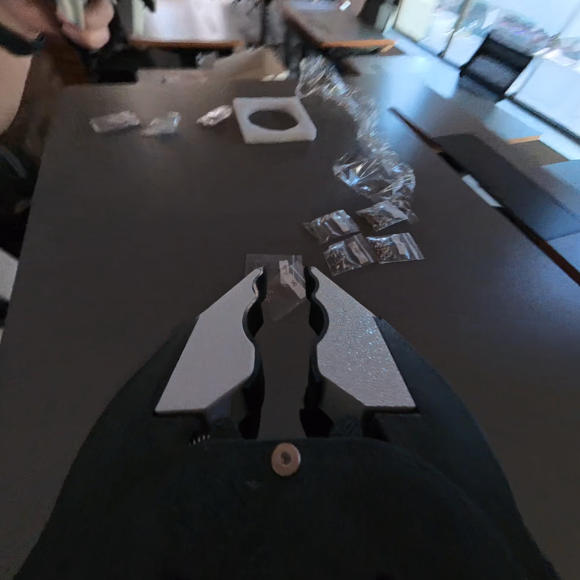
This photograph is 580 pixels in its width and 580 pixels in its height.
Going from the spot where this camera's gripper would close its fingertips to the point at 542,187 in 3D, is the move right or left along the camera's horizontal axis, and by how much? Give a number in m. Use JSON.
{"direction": "right", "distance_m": 0.408}

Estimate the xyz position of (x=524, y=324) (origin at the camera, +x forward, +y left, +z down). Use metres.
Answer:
(0.254, -0.245, 0.036)

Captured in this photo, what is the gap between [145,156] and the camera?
34.4 centimetres

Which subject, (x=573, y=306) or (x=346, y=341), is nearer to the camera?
(x=346, y=341)

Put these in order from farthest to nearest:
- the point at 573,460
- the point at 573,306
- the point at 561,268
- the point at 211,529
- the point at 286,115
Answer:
1. the point at 286,115
2. the point at 561,268
3. the point at 573,306
4. the point at 573,460
5. the point at 211,529

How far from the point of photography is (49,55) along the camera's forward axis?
1938 mm

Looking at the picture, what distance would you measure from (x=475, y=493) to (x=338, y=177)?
0.37 metres

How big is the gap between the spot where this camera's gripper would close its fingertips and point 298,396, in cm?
11.2

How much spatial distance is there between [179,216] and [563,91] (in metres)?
3.95

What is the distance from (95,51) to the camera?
25.9cm

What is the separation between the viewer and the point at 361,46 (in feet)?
6.79

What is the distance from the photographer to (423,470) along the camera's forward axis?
0.160 ft

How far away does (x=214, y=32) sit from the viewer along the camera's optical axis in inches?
72.41

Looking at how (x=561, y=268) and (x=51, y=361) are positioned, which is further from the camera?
(x=561, y=268)

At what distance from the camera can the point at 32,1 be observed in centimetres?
23.4

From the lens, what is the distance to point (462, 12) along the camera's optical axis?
9.528 feet

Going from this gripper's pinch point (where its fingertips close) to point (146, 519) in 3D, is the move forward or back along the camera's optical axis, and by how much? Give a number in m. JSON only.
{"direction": "back", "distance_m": 0.111}

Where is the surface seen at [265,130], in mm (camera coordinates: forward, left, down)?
(381, 39, -250)

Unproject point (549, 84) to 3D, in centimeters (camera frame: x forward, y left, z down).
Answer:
(244.5, -260.9, -206.6)

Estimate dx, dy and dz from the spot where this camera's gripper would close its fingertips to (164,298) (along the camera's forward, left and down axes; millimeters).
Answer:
(81, 119, 21)

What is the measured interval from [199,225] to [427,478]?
0.30 m

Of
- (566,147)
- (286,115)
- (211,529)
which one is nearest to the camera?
(211,529)

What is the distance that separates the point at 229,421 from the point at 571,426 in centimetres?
30.4

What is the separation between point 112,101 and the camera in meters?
0.41

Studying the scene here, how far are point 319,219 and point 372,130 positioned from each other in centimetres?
25.6

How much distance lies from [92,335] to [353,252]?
26.9cm
